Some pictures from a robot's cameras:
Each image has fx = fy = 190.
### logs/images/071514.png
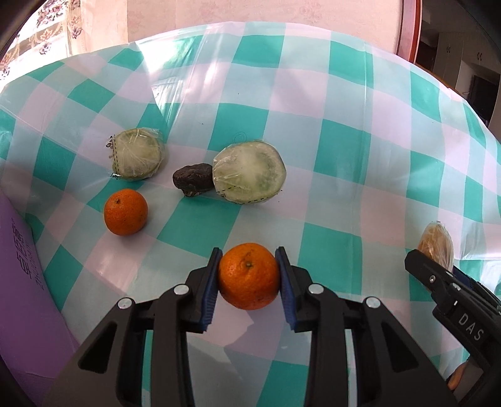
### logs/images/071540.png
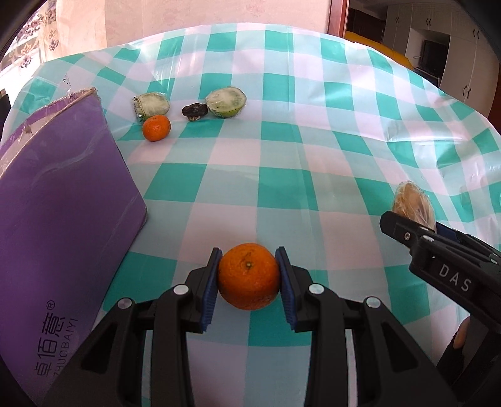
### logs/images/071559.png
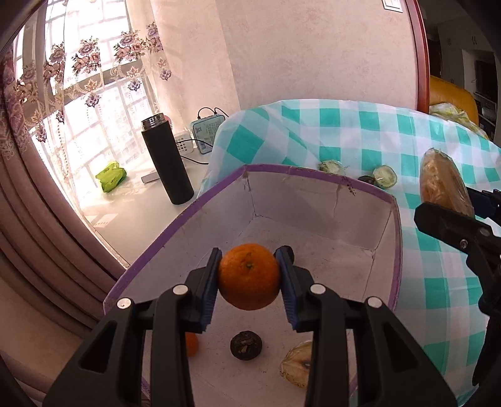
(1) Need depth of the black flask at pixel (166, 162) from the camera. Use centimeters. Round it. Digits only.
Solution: 39
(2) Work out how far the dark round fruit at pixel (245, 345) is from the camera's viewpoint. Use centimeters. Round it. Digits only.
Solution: 19
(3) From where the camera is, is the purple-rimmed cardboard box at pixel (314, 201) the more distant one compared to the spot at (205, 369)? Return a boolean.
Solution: true
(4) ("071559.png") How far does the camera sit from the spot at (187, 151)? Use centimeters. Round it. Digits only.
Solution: 70
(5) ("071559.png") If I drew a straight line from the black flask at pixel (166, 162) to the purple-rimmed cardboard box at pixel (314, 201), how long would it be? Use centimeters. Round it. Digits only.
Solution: 31
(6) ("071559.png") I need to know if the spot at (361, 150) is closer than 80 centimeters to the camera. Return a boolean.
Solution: true
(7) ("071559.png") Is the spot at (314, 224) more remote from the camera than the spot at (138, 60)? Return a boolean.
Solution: false
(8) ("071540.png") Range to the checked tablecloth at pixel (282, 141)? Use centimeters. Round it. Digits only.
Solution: 24
